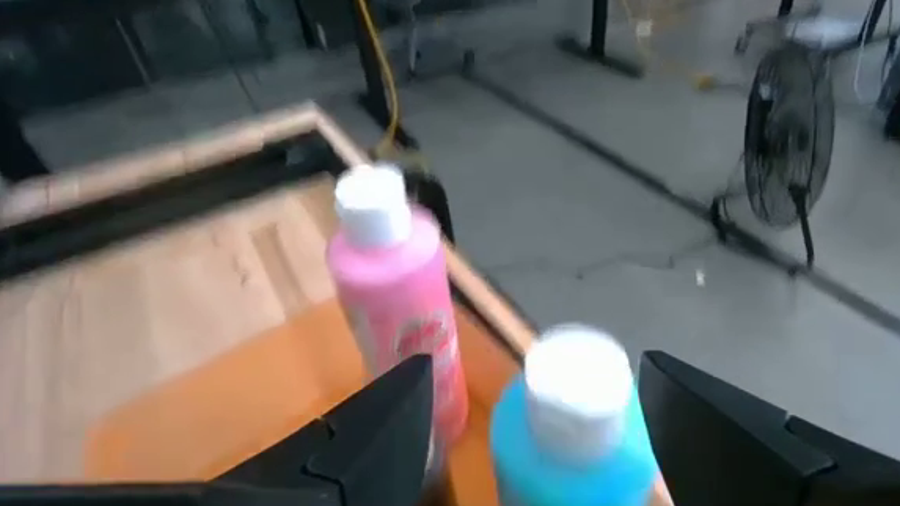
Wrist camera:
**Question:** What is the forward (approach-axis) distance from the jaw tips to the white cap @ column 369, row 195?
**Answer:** Around 9.8 centimetres.

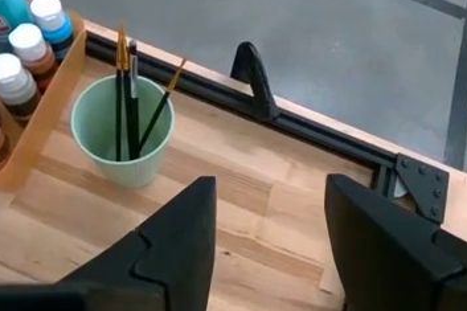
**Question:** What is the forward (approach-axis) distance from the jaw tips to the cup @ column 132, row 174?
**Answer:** Around 23.7 centimetres.

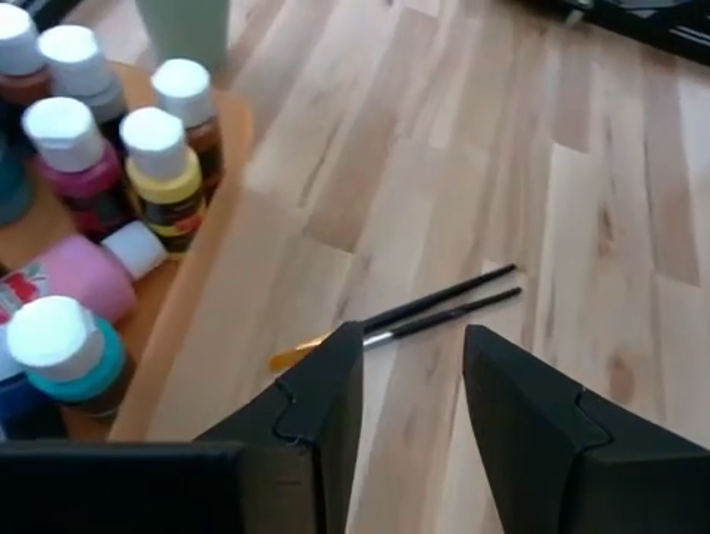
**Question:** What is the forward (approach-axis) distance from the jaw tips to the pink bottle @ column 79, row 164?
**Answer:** Around 12.6 centimetres.

